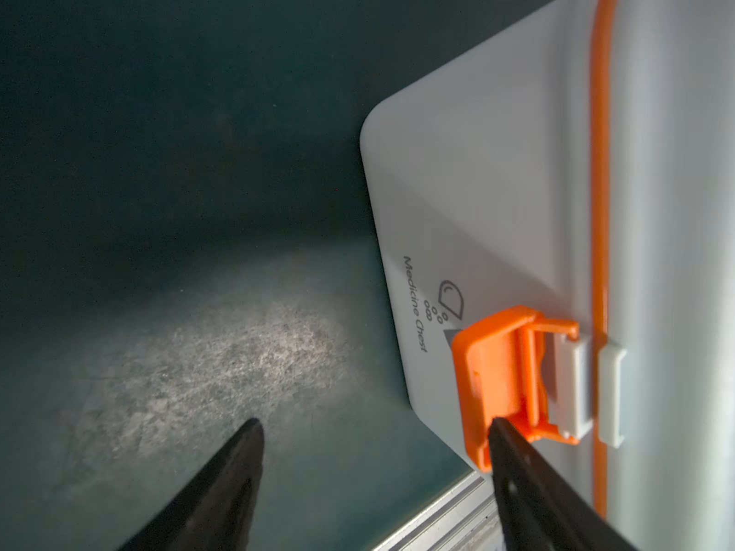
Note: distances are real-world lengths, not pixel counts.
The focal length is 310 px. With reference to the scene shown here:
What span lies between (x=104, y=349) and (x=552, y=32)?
0.635 ft

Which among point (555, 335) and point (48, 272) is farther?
point (48, 272)

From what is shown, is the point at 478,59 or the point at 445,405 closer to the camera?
the point at 478,59

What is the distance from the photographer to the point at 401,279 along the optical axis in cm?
17.8

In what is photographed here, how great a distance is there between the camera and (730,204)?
6.7 centimetres

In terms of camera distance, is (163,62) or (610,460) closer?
(610,460)

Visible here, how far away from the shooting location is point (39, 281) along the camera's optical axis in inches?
4.75

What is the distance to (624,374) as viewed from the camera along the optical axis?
9.1 centimetres

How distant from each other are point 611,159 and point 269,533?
237mm

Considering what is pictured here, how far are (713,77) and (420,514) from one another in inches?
11.69

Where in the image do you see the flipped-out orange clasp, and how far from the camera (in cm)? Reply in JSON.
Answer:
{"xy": [496, 376], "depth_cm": 10.3}

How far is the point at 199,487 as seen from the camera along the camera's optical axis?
0.070 metres

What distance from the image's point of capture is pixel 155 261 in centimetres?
13.8

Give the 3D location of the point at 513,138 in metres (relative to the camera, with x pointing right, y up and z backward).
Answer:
(0.048, 0.042, -0.098)

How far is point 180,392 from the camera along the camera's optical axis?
0.151 metres

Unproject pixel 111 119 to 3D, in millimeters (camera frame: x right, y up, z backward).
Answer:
(-101, 58, -124)

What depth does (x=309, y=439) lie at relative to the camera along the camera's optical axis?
192 mm

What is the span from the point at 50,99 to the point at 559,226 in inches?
7.20
